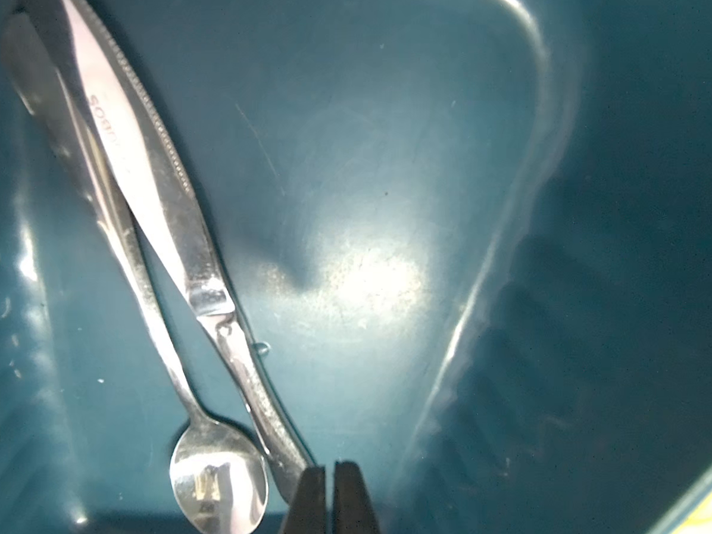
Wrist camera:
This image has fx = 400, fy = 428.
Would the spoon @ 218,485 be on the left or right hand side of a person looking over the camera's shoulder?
left
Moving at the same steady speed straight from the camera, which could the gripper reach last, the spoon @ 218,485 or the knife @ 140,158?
the spoon
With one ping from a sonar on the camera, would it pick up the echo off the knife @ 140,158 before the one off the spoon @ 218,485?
yes
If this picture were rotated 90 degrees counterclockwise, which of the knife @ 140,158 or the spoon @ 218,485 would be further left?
the knife
